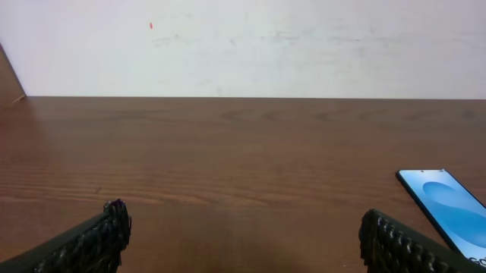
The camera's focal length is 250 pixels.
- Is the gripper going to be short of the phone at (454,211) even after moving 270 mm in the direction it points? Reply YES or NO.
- NO.
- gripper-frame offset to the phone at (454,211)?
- Move the gripper 256 mm to the right, 141 mm down and 157 mm forward.
